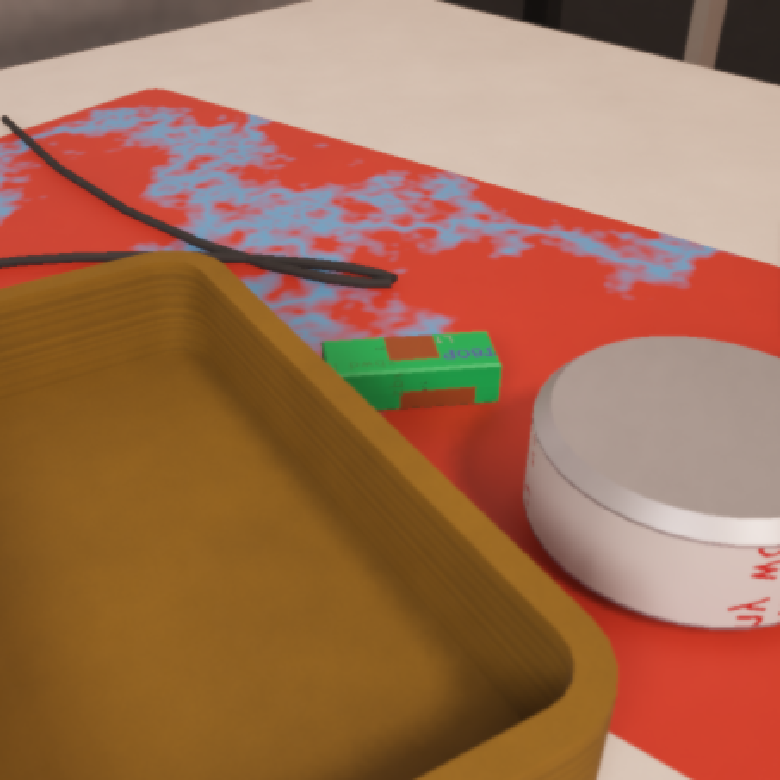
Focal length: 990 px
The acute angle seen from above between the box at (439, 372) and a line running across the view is 8 degrees.
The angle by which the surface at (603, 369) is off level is 0 degrees.
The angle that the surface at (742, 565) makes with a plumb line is 0 degrees.
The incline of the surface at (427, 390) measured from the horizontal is 90 degrees.
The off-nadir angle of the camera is 56 degrees.
